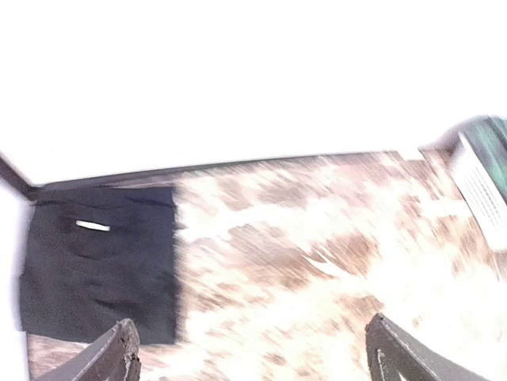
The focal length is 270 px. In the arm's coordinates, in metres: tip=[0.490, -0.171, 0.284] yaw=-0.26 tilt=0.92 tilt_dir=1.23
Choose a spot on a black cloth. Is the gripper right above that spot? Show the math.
Black cloth: pixel (87, 278)
Going straight down, the gripper lands at: (230, 330)
Gap right in the image ≈ -0.204 m
Gap up in the image ≈ 0.053 m
Image right, in the arm's axes = (cos(yaw), sin(yaw)) = (cos(-0.26), sin(-0.26)) = (0.966, -0.257)
Image up, in the arm's axes = (-sin(yaw), cos(yaw)) = (0.257, 0.966)
Move = gap right × image right + gap up × image up = -0.204 × (0.966, -0.257) + 0.053 × (0.257, 0.966) = (-0.183, 0.104) m
Goal = tip + move = (0.490, -0.171) + (-0.183, 0.104) = (0.307, -0.067) m
Distance to move = √((-0.183)² + 0.104²) = 0.210 m
Lined up (within 0.02 m)? 0.210 ≥ 0.02, so no
